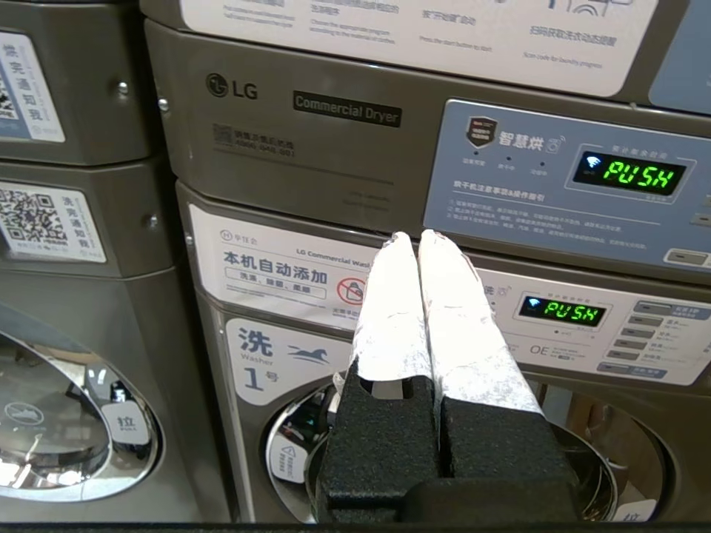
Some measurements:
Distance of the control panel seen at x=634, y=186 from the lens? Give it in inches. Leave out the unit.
12.9
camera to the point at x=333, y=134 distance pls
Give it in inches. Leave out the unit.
13.6
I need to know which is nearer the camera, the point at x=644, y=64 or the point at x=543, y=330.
point at x=644, y=64
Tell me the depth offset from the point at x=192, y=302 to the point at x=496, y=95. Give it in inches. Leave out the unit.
-11.3
